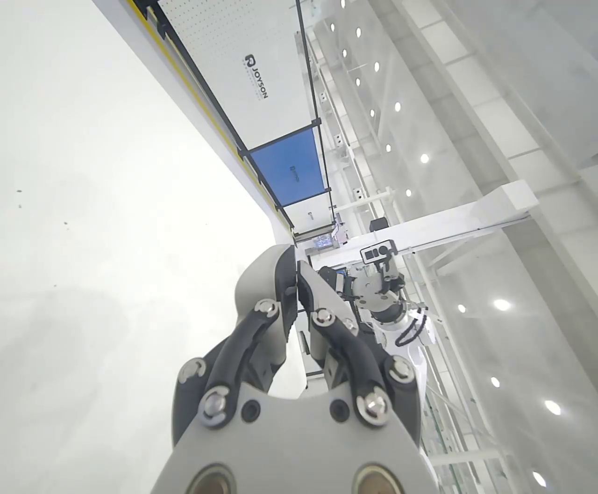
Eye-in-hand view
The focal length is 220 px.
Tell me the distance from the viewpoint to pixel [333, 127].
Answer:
4.74 m
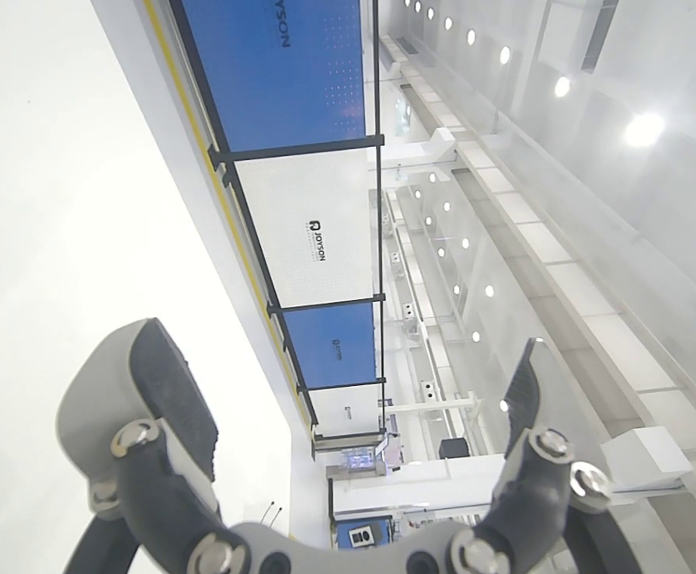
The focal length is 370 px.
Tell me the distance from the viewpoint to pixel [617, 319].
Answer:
3.25 m
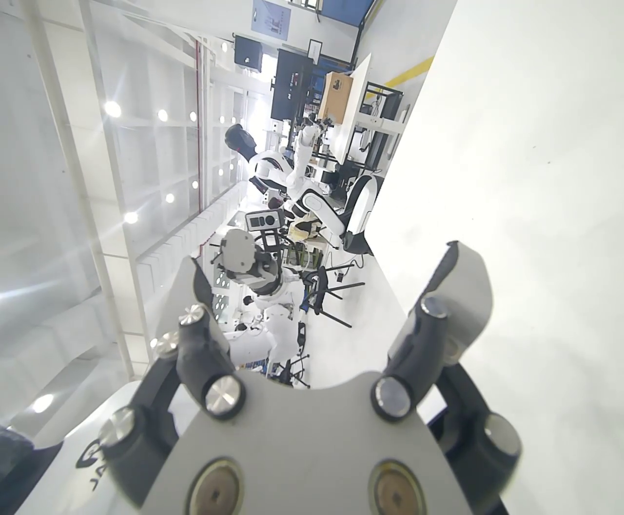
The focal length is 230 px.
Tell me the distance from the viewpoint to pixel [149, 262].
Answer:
4.13 m
